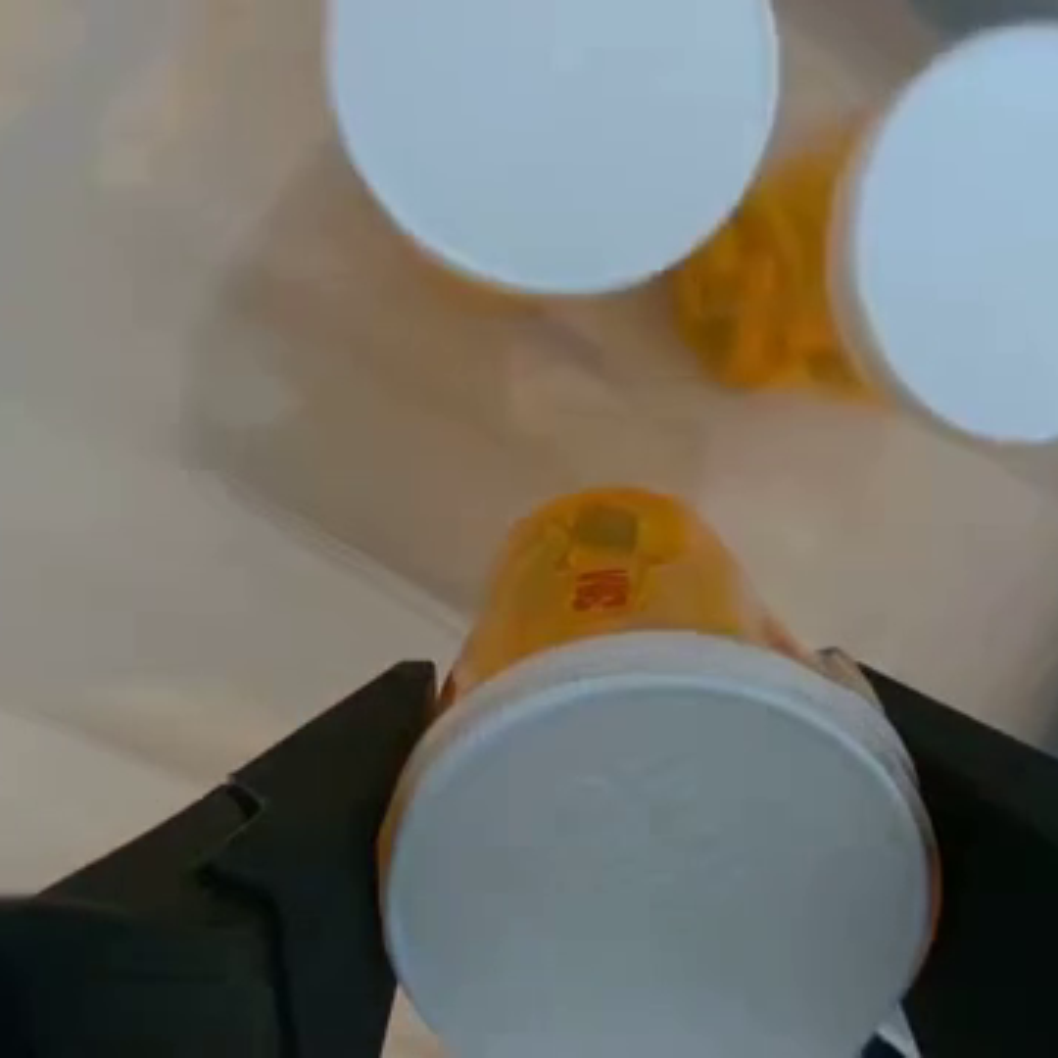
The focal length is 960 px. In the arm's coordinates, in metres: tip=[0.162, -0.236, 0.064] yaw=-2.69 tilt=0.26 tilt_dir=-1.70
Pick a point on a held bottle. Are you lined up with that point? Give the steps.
Held bottle: pixel (650, 809)
Where the gripper would land: (643, 694)
Gap right in the image ≈ -0.009 m
Gap up in the image ≈ 0.003 m
Image right, in the arm's axes = (cos(yaw), sin(yaw)) = (cos(-2.69), sin(-2.69)) = (-0.900, -0.436)
Image up, in the arm's axes = (-sin(yaw), cos(yaw)) = (0.436, -0.900)
Move = gap right × image right + gap up × image up = -0.009 × (-0.900, -0.436) + 0.003 × (0.436, -0.900) = (0.009, 0.001) m
New position = tip + move = (0.162, -0.236) + (0.009, 0.001) = (0.171, -0.235) m
Length of the move = √(0.009² + 0.001²) = 0.009 m
Lined up (within 0.02 m)? 0.009 < 0.02, so yes
